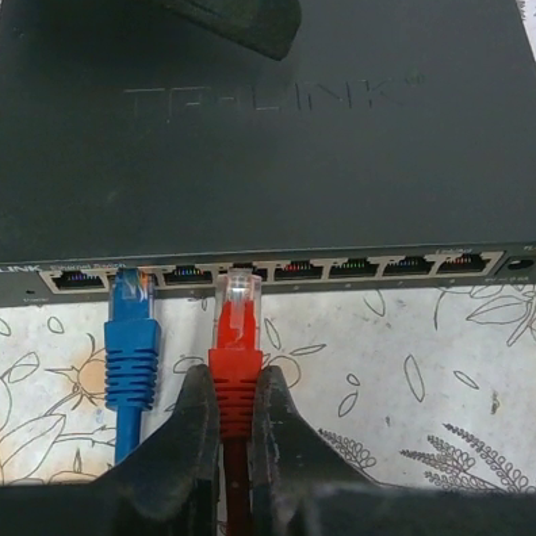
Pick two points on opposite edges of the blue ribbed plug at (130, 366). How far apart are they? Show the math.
Real size: about 1.2 cm
Edges: (107, 366), (157, 366)
Size in the image = 157 - 107 = 50 px
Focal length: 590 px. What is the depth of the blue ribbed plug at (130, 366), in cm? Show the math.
Depth = focal length * real size / size in the image = 590 * 1.2 / 50 = 14.2 cm
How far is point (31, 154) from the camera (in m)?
0.154
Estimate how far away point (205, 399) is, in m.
0.117
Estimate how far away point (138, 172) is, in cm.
15.2
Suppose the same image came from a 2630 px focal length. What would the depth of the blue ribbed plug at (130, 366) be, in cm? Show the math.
Depth = focal length * real size / size in the image = 2630 * 1.2 / 50 = 63.1 cm
